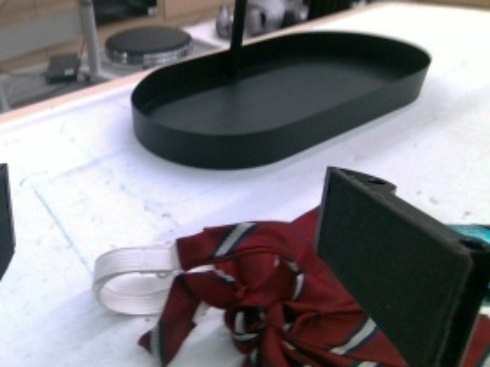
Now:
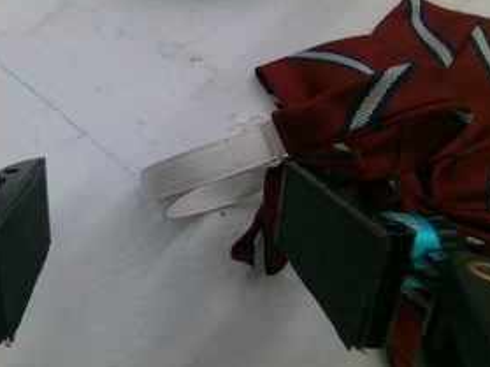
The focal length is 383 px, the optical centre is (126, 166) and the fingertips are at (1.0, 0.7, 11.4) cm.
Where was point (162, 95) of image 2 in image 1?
[135, 233]
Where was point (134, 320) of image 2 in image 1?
out of view
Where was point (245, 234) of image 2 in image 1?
[152, 329]
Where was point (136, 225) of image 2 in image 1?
[83, 313]
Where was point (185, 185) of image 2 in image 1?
[111, 270]
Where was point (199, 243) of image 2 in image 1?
[123, 336]
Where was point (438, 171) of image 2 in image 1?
[302, 318]
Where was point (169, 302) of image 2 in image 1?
out of view
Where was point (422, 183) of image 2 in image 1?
[287, 322]
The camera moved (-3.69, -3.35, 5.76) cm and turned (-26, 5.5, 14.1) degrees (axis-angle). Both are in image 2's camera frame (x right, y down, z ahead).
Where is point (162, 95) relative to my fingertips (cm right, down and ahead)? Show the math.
Same point in image 1: (135, 233)
Lens distortion: small
Corrected for the turn = (135, 233) rotated by (26, -5.5, -14.1) degrees = (92, 58)
Parallax in x = 92 - 162 = -70 px
Pixels from centre = 92 - 126 = -34 px
Depth = (focal length * move right - pixels from centre * move ahead) / parallax = (383 * (-3.69) - (-34) * 5.76) / (-70) = (-1413.27 - (-195.84)) / (-70) = -1217.43 / (-70) = 17.4 cm
Right of the camera = (x - centre x) * depth / focal length = (162 - 126) * 17.4 / 383 = 1.6 cm
Down from the camera = (y - centre y) * depth / focal length = (95 - 166) * 17.4 / 383 = -3.2 cm
Offset = (right, down, depth) - fingertips = (1.6, -3.2, 17.4) - (1.0, 0.7, 11.4) = (0.6, -3.9, 6.0) cm
Between the fingers? no
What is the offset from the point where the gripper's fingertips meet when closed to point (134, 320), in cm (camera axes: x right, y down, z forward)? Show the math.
Same point in image 1: out of view, so can't triangulate
Depth ≈ 13.0 cm
Right of the camera = (x - centre x) * depth / focal length = (134 - 126) * 13.0 / 383 = 0.3 cm
Down from the camera = (y - centre y) * depth / focal length = (320 - 166) * 13.0 / 383 = 5.2 cm
Offset = (right, down, depth) - fingertips = (0.3, 5.2, 13.0) - (1.0, 0.7, 11.4) = (-0.7, 4.5, 1.6) cm
Between the fingers? no
